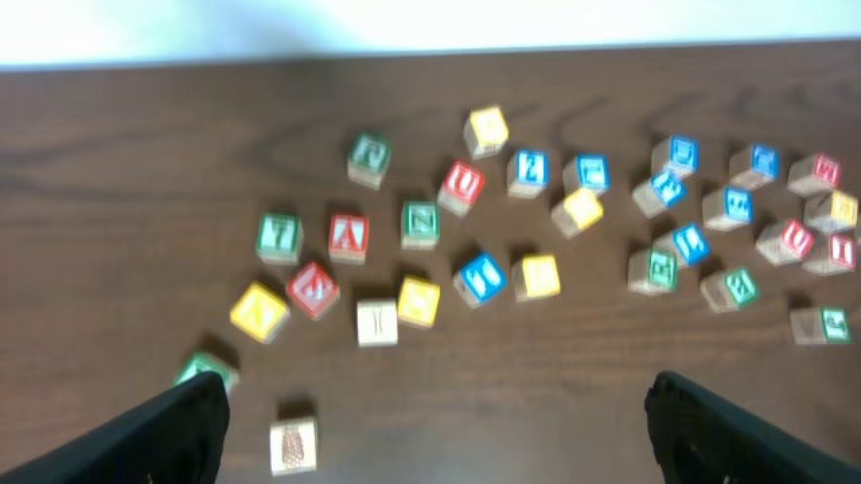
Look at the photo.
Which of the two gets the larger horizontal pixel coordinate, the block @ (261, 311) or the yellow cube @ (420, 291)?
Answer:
The yellow cube.
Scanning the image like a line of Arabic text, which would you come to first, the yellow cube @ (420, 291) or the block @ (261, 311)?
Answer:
The yellow cube.
